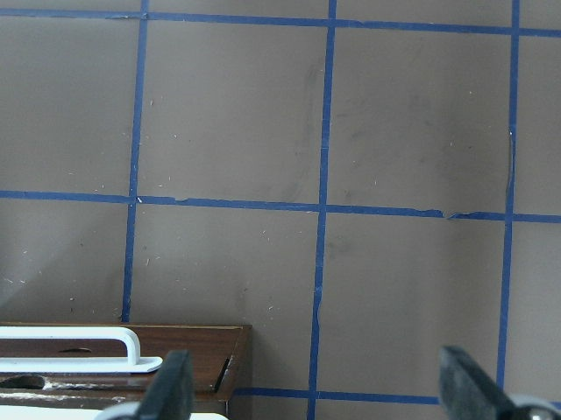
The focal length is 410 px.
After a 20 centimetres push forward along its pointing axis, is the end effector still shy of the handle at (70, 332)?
yes

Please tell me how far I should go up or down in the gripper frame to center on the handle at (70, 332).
The gripper should go 9.2 centimetres down.

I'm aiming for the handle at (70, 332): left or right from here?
Left, as far as I can tell.

